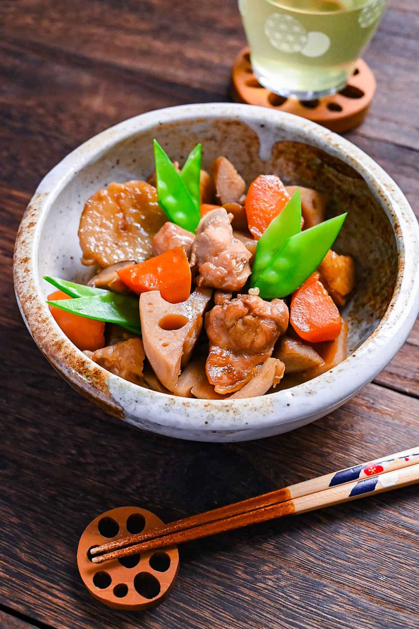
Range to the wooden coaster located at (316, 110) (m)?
0.581
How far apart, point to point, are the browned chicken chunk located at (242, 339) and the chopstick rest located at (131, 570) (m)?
0.112
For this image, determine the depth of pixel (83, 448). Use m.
0.435
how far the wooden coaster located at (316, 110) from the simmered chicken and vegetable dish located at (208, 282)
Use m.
0.213
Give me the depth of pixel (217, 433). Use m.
0.373
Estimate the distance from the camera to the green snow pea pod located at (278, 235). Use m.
0.435
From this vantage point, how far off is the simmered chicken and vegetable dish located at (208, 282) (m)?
0.417
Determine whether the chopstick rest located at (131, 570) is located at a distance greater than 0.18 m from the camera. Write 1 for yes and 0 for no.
1
